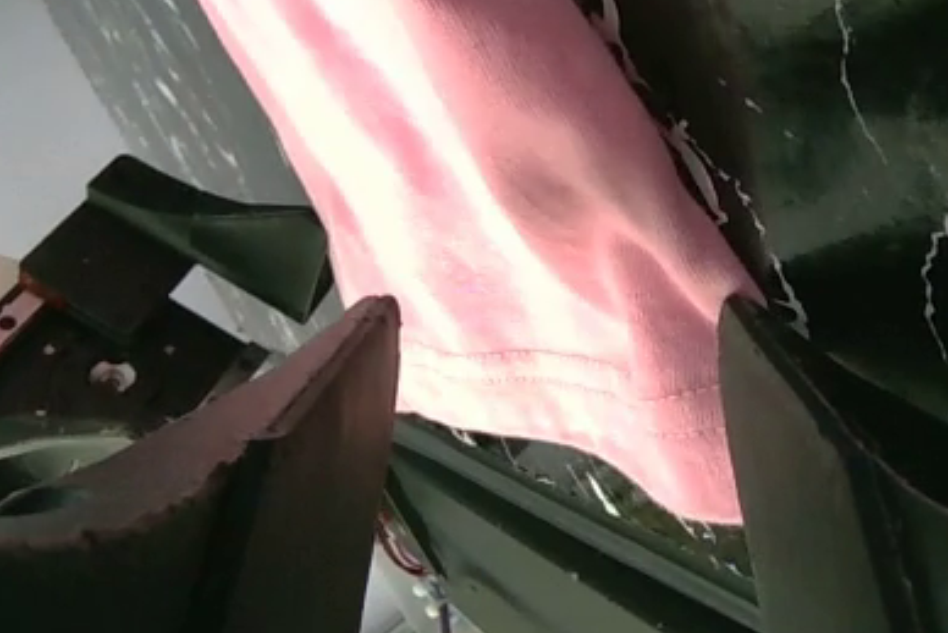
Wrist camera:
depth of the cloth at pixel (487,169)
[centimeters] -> 15.6 centimeters.
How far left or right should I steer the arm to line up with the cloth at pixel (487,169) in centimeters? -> 1.1 centimeters to the left or so.
